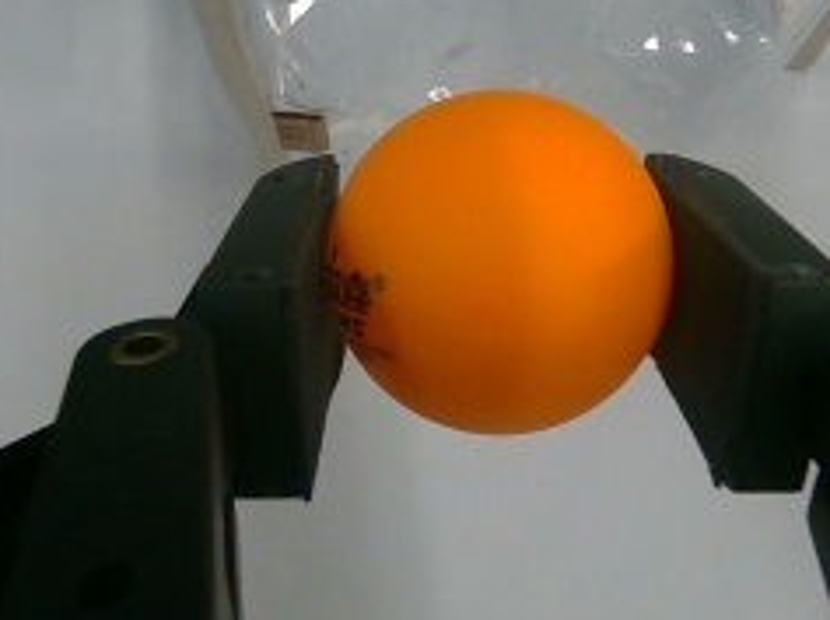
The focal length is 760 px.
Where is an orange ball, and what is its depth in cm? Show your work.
Pixel: (502, 225)
Opposite edges: (330, 262), (670, 262)
Size in the image = 670 - 330 = 340 px
Real size ≈ 4.1 cm
Depth = focal length * real size / size in the image = 760 * 4.1 / 340 = 9.2 cm
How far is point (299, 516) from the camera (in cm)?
28.0
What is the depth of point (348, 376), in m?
0.29
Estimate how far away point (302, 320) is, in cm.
8.0
